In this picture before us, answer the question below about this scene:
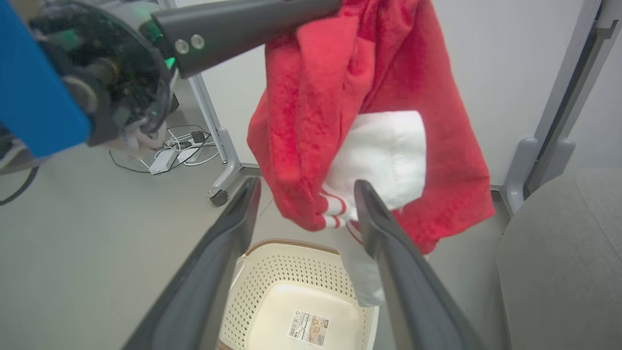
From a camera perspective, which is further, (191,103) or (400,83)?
(191,103)

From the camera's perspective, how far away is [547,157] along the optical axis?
0.58 m

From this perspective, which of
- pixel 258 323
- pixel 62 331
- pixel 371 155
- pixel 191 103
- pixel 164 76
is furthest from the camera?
pixel 191 103

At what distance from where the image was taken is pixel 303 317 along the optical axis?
1.767 ft

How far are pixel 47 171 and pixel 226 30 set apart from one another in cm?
210.3

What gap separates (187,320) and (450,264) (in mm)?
699

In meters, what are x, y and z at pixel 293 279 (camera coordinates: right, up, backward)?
(-0.037, -0.267, -0.596)

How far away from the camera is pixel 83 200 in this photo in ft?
3.59

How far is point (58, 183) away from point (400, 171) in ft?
6.12

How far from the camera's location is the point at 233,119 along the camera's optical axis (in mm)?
864

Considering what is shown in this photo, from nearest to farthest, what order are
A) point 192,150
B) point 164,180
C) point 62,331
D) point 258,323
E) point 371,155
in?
point 371,155 → point 258,323 → point 62,331 → point 164,180 → point 192,150

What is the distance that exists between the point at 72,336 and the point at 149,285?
21.5 centimetres

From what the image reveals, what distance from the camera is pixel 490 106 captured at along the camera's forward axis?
0.56 metres

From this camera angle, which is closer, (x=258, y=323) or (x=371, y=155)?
(x=371, y=155)

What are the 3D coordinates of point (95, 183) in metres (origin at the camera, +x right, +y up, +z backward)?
(-1.106, -0.052, -1.199)

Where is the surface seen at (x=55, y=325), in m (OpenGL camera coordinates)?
(-0.709, -0.426, -0.615)

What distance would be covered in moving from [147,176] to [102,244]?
41.2 cm

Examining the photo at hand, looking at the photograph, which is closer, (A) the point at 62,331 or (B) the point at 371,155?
(B) the point at 371,155

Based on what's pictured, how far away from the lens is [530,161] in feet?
1.97

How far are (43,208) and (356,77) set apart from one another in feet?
5.47

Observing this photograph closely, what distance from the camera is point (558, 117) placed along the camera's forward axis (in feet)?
1.73

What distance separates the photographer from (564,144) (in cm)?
54.8

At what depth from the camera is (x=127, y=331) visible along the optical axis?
1.871ft
